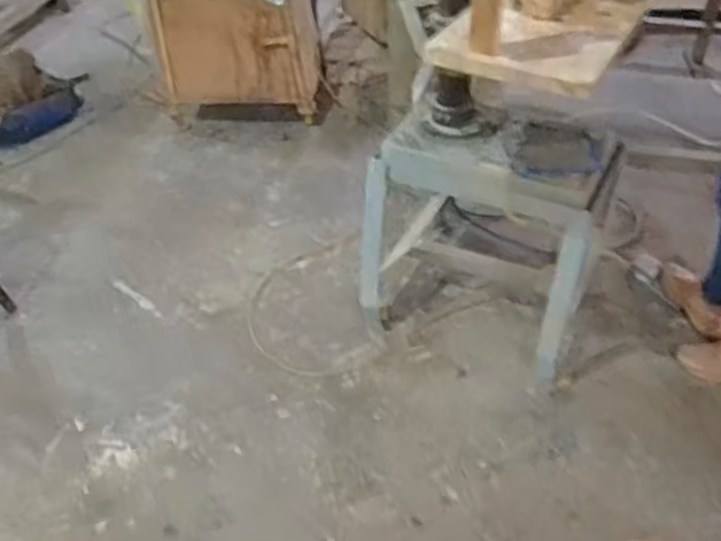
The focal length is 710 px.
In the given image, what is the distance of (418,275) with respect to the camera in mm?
2079

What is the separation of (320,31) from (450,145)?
1288 millimetres

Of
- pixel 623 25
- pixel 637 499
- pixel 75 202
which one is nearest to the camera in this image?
pixel 623 25

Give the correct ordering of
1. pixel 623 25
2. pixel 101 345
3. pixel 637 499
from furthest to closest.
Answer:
pixel 101 345
pixel 637 499
pixel 623 25

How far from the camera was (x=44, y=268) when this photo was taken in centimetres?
226.4

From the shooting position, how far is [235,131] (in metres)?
2.663

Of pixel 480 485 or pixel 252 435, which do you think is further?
pixel 252 435

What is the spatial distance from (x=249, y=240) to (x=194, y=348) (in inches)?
17.69

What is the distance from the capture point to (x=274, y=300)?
208.8 centimetres

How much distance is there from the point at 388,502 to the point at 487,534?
0.229m

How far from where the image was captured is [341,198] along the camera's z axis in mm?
2343

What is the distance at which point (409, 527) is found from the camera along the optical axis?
151.0 cm

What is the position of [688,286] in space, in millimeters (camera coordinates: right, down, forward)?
(912, 47, 1902)

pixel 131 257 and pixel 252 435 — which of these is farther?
pixel 131 257

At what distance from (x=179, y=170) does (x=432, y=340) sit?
3.879 ft

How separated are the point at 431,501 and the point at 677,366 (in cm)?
76.7

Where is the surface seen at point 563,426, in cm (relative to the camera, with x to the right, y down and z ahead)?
(49.4, 38.1, 166.9)

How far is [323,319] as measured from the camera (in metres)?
2.012

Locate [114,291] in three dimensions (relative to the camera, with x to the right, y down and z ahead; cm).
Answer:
(-69.9, 6.8, 214.0)

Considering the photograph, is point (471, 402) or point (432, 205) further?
point (432, 205)

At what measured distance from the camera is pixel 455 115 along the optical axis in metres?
1.706

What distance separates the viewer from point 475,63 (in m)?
1.240

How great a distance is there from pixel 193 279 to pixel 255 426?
0.579 metres
